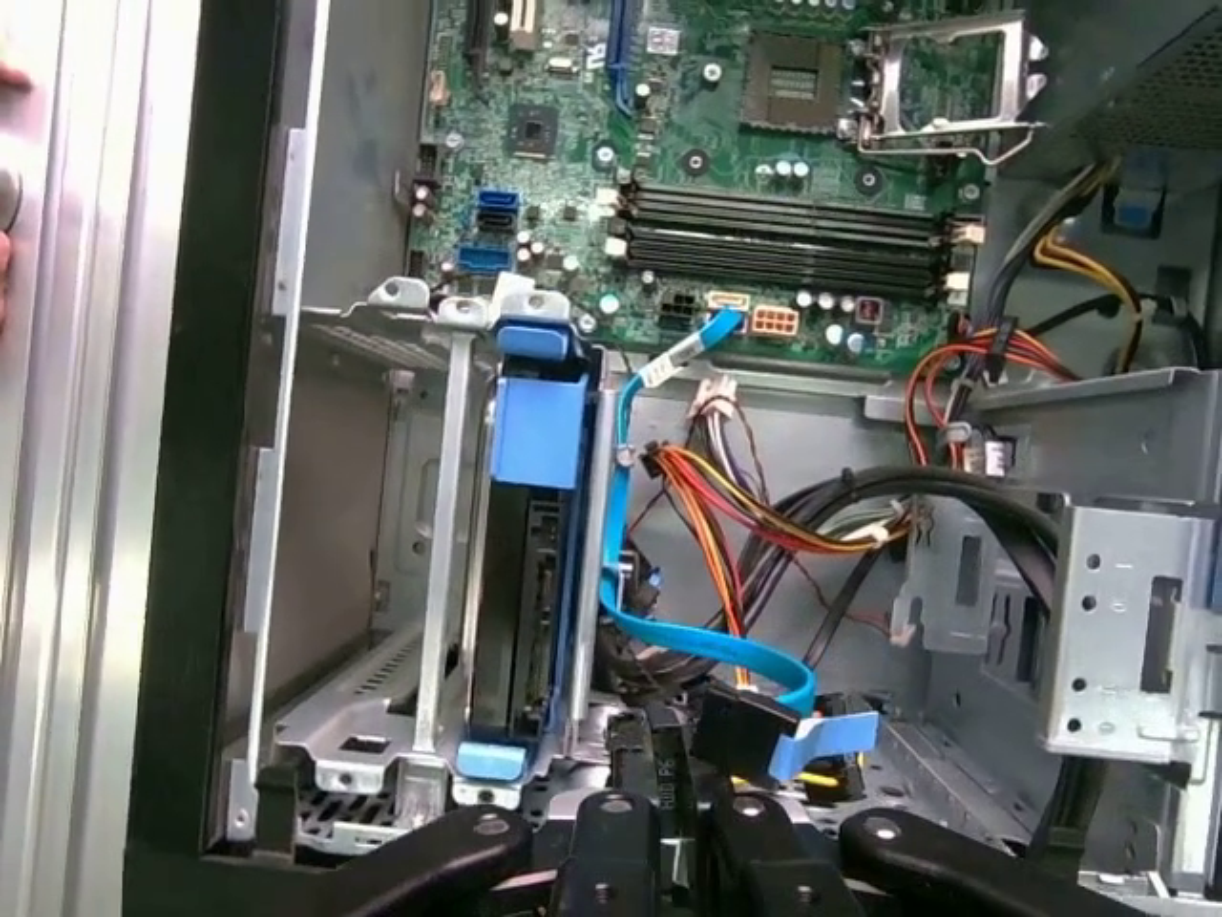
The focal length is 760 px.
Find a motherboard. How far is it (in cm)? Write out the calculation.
Position in the image: (652, 157)
Edges: (413, 186), (984, 186)
Apparent size = 984 - 413 = 571 px
Actual size ≈ 24.8 cm
Distance = focal length * actual size / apparent size = 760 * 24.8 / 571 = 33.0 cm
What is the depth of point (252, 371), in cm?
17.9
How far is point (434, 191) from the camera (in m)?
0.331
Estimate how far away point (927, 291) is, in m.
0.324
